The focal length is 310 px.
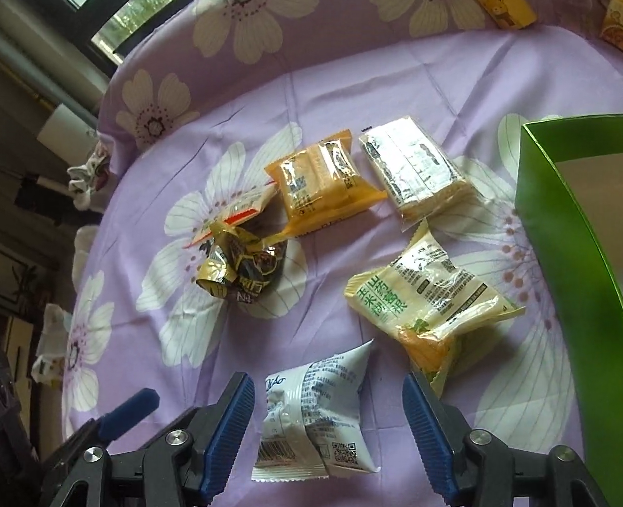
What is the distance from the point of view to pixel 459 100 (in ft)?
0.804

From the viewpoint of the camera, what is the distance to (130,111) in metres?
0.532

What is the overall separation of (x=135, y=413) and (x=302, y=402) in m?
0.142

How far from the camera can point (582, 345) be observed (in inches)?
4.06

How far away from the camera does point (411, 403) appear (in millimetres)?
98

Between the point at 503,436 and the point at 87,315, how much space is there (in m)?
0.507

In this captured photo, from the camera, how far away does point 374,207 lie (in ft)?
0.756

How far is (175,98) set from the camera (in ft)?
1.694

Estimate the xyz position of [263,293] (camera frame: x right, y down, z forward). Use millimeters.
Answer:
(-38, 31, 237)

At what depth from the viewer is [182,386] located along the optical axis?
23.1 centimetres

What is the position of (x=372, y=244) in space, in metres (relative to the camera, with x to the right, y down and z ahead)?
(0.042, -0.007, 0.209)

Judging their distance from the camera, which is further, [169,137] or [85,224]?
[85,224]

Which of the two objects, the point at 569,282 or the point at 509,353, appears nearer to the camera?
the point at 569,282

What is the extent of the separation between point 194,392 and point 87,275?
36.6 centimetres

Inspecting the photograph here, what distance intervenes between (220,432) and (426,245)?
14.8 centimetres

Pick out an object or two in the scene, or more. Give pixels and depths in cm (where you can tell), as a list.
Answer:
- crumpled gold packet (243, 266): 20.6 cm
- white snack packet (315, 418): 13.0 cm
- pale yellow packet (429, 301): 15.1 cm
- green box (576, 252): 10.1 cm
- orange packet (323, 187): 22.2 cm
- clear-wrapped bar (412, 174)

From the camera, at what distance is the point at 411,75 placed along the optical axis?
0.295m

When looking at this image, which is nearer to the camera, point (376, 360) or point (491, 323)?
point (491, 323)
